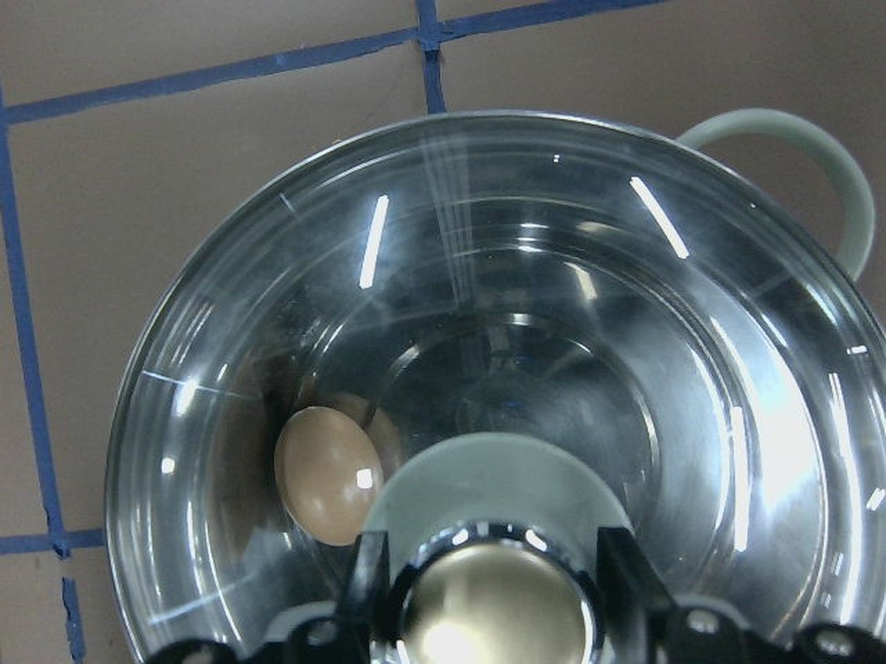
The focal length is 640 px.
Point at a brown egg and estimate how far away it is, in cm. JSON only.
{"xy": [327, 466], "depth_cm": 26.3}
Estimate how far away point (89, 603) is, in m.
0.355
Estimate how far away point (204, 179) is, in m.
0.337
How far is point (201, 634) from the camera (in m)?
0.213
